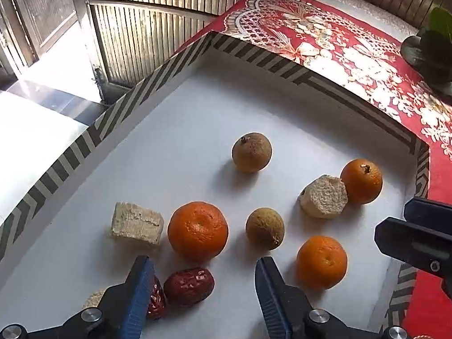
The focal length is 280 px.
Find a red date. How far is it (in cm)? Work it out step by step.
Location: (188, 287)
Edges: (164, 295), (214, 279)
Size in the image = sqrt((214 - 164)^2 + (295 - 279)^2) = 52 px
Real size ≈ 2.8 cm
Depth = focal length * real size / size in the image = 280 * 2.8 / 52 = 15.1 cm
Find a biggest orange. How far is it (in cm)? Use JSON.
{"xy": [198, 230], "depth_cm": 14.4}
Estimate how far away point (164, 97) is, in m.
0.220
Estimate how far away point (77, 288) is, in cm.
15.2
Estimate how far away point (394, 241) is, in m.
0.109
